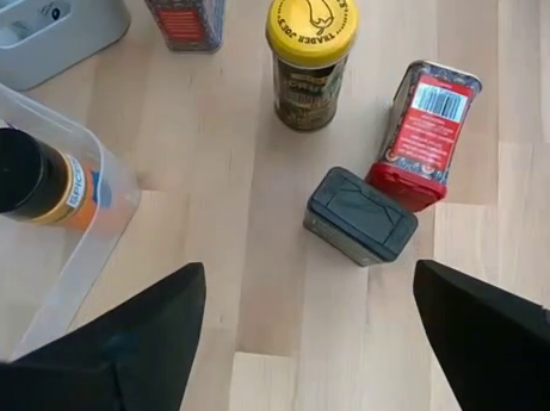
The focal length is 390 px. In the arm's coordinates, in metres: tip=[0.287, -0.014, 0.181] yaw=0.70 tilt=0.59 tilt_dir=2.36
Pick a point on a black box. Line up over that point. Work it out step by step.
Black box: at (360, 217)
Going straight down, the gripper lands at: (300, 293)
Gap right in the image: about 0.033 m
Gap up in the image: about 0.040 m
Image right, in the arm's axes = (cos(yaw), sin(yaw)) = (cos(0.70), sin(0.70)) = (0.765, 0.644)
Image up, in the arm's axes = (-sin(yaw), cos(yaw)) = (-0.644, 0.765)
Move = gap right * image right + gap up * image up = 0.033 * (0.765, 0.644) + 0.040 * (-0.644, 0.765) = (-0.001, 0.052) m
Goal = tip + move = (0.287, -0.014) + (-0.001, 0.052) = (0.286, 0.038) m
Distance to move = sqrt((-0.001)^2 + 0.052^2) = 0.052 m
Already lined up (within 0.02 m)? 0.052 >= 0.02, so no
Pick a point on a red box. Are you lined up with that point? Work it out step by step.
Red box: at (425, 119)
Going straight down, the gripper lands at: (300, 293)
Gap right in the image: about 0.077 m
Gap up in the image: about 0.102 m
Image right, in the arm's axes = (cos(yaw), sin(yaw)) = (cos(0.70), sin(0.70)) = (0.765, 0.644)
Image up, in the arm's axes = (-sin(yaw), cos(yaw)) = (-0.644, 0.765)
Move = gap right * image right + gap up * image up = 0.077 * (0.765, 0.644) + 0.102 * (-0.644, 0.765) = (-0.007, 0.128) m
Goal = tip + move = (0.287, -0.014) + (-0.007, 0.128) = (0.280, 0.114) m
Distance to move = sqrt((-0.007)^2 + 0.128^2) = 0.128 m
Lined up (within 0.02 m)? 0.128 >= 0.02, so no
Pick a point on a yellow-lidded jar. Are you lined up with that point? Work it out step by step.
Yellow-lidded jar: at (310, 54)
Going straight down, the gripper lands at: (300, 293)
Gap right in the image: about 0.007 m
Gap up in the image: about 0.121 m
Image right, in the arm's axes = (cos(yaw), sin(yaw)) = (cos(0.70), sin(0.70)) = (0.765, 0.644)
Image up, in the arm's axes = (-sin(yaw), cos(yaw)) = (-0.644, 0.765)
Move = gap right * image right + gap up * image up = 0.007 * (0.765, 0.644) + 0.121 * (-0.644, 0.765) = (-0.073, 0.097) m
Goal = tip + move = (0.287, -0.014) + (-0.073, 0.097) = (0.214, 0.083) m
Distance to move = sqrt((-0.073)^2 + 0.097^2) = 0.121 m
Lined up (within 0.02 m)? 0.121 >= 0.02, so no
